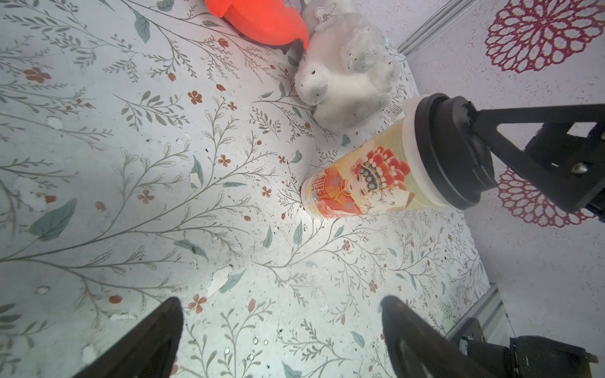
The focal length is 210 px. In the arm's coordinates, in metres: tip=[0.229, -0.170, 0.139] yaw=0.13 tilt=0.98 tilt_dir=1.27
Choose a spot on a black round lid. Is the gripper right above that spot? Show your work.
Black round lid: at (454, 154)
Going straight down, the gripper lands at: (213, 292)
Offset right in the picture ≈ 0.108 m
Offset up in the picture ≈ 0.085 m
Picture right, in the arm's axes = (cos(yaw), sin(yaw)) = (cos(0.13), sin(0.13)) = (0.992, 0.130)
Picture up, in the arm's axes = (-sin(yaw), cos(yaw)) = (-0.130, 0.992)
Move = offset right · picture right + offset up · picture up = 0.108 · (0.992, 0.130) + 0.085 · (-0.130, 0.992) = (0.096, 0.098) m
New position = tip + move = (0.229, -0.170) + (0.096, 0.098) = (0.325, -0.072) m
Distance to move = √(0.096² + 0.098²) = 0.137 m
Lined up (within 0.02 m)? 0.137 ≥ 0.02, so no
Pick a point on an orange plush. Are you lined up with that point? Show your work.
Orange plush: at (272, 22)
Going straight down, the gripper lands at: (213, 292)
Offset right in the picture ≈ 0.021 m
Offset up in the picture ≈ 0.299 m
Picture right, in the arm's axes = (cos(yaw), sin(yaw)) = (cos(0.13), sin(0.13)) = (0.992, 0.130)
Picture up, in the arm's axes = (-sin(yaw), cos(yaw)) = (-0.130, 0.992)
Move = offset right · picture right + offset up · picture up = 0.021 · (0.992, 0.130) + 0.299 · (-0.130, 0.992) = (-0.018, 0.299) m
New position = tip + move = (0.229, -0.170) + (-0.018, 0.299) = (0.211, 0.129) m
Distance to move = √((-0.018)² + 0.299²) = 0.300 m
Lined up (within 0.02 m)? 0.300 ≥ 0.02, so no
